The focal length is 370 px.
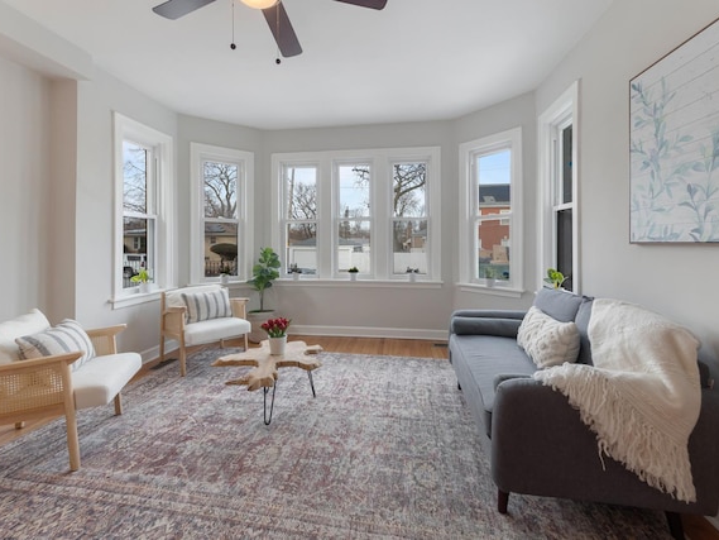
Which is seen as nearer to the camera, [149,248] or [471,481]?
[471,481]

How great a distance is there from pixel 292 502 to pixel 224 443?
74cm

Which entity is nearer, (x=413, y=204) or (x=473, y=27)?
(x=473, y=27)

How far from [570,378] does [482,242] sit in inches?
124

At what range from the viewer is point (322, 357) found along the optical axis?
409cm

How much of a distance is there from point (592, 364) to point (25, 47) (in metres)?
4.27

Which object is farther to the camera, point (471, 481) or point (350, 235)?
point (350, 235)

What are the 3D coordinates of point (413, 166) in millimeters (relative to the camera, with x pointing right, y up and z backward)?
(720, 1382, -4946)

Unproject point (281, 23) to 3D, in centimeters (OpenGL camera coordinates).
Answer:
(-49, 153, -228)

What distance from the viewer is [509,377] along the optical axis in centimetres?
172

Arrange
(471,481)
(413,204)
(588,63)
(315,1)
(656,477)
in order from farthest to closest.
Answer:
(413,204)
(588,63)
(315,1)
(471,481)
(656,477)

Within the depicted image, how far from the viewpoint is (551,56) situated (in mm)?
3181

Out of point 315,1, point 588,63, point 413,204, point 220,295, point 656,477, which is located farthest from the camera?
point 413,204

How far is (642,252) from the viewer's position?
2.25m

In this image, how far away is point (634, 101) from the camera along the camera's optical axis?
2231 millimetres

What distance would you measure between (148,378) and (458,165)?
4.18 m

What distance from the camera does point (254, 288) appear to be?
495 cm

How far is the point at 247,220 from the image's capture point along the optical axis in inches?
195

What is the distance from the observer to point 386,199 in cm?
493

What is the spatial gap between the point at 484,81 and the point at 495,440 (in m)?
3.34

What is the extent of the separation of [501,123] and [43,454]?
15.9 feet

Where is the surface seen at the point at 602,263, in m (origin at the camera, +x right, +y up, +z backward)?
(1.76, 0.05, -2.74)

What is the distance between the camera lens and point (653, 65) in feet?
6.76
